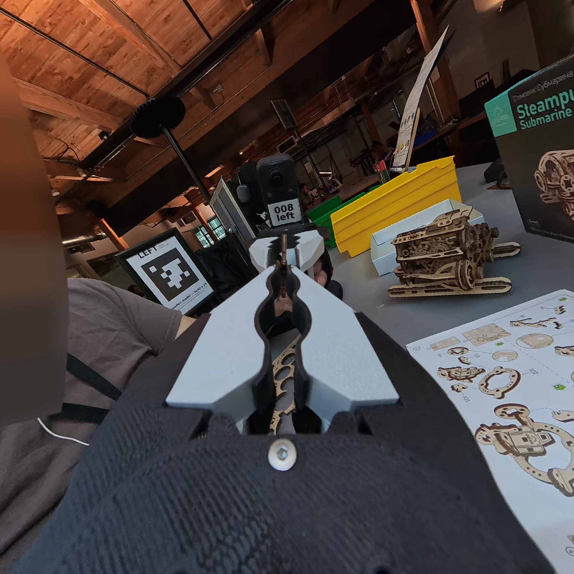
- the spot at (290, 10) depth (m): 3.7
- the spot at (222, 56) camera distance (m): 3.2
- the spot at (530, 234) depth from viewpoint (m): 0.3
- sensor-to-spot at (565, 123) distance (m): 0.2
